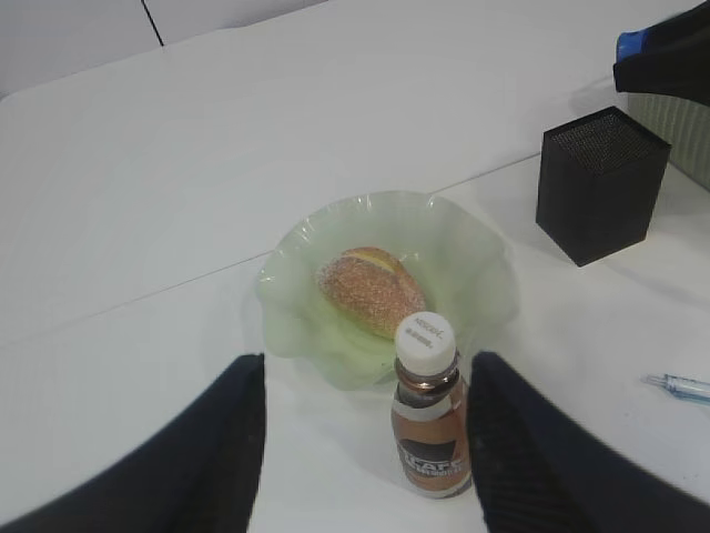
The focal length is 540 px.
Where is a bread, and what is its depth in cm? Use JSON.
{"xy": [363, 282], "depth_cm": 45.3}
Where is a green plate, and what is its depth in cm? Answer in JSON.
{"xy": [449, 250], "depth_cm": 51.0}
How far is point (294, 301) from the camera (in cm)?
49.9
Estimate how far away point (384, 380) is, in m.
0.457
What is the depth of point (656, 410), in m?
0.404
